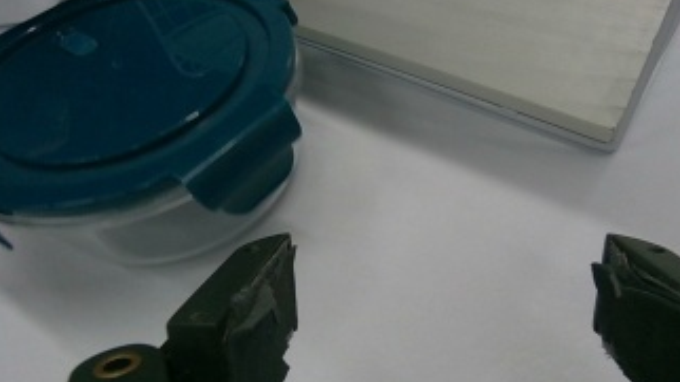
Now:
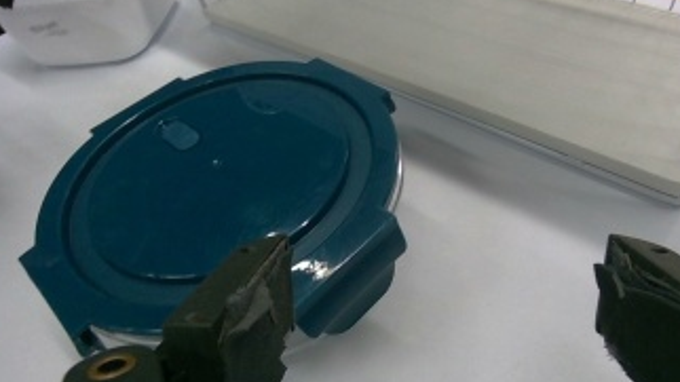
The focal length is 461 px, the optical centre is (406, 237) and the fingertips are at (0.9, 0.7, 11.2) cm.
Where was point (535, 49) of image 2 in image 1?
[467, 2]
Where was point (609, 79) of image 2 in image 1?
[543, 30]
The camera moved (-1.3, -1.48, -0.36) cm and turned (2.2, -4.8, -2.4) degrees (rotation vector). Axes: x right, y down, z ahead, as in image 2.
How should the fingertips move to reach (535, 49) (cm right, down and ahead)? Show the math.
Same point in image 1: (467, 2)
Lens distortion: small
Without the rotation = (467, 2) rotated by (-2.2, 4.8, 2.4) degrees = (515, 24)
Shift in y = 24 - 49 = -25 px
Pixels from centre = 24 - 237 = -213 px
Depth = (focal length × move down - pixels from centre × move ahead) / shift = (461 × (-1.48) - (-213) × (-0.36)) / (-25) = (-682.28 - 76.68) / (-25) = -758.96 / (-25) = 30.4 cm
Right of the camera = (x - centre x) × depth / focal length = (535 - 406) × 30.4 / 461 = 8.5 cm
Down from the camera = (y - centre y) × depth / focal length = (49 - 237) × 30.4 / 461 = -12.4 cm
From the fingertips = (right, down, depth) - fingertips = (8.5, -12.4, 30.4) - (0.9, 0.7, 11.2) = (7.6, -13.1, 19.2) cm
Between the fingers? no
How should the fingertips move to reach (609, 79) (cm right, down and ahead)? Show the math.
Same point in image 1: (543, 30)
Lens distortion: small
Without the rotation = (543, 30) rotated by (-2.2, 4.8, 2.4) degrees = (592, 52)
Shift in y = 52 - 79 = -27 px
Pixels from centre = 52 - 237 = -185 px
Depth = (focal length × move down - pixels from centre × move ahead) / shift = (461 × (-1.48) - (-185) × (-0.36)) / (-27) = (-682.28 - 66.6) / (-27) = -748.88 / (-27) = 27.7 cm
Right of the camera = (x - centre x) × depth / focal length = (609 - 406) × 27.7 / 461 = 12.2 cm
Down from the camera = (y - centre y) × depth / focal length = (79 - 237) × 27.7 / 461 = -9.5 cm
From the fingertips = (right, down, depth) - fingertips = (12.2, -9.5, 27.7) - (0.9, 0.7, 11.2) = (11.3, -10.2, 16.5) cm
Between the fingers? no
